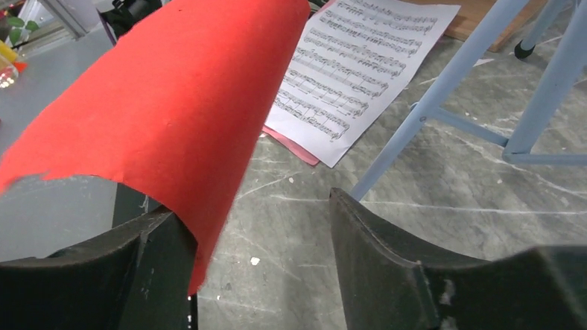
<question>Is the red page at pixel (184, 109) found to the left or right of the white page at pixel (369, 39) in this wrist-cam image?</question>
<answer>left</answer>
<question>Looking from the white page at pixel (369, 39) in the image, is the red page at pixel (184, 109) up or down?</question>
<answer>down</answer>
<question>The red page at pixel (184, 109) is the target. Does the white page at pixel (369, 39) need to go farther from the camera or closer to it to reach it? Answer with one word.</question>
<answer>closer</answer>
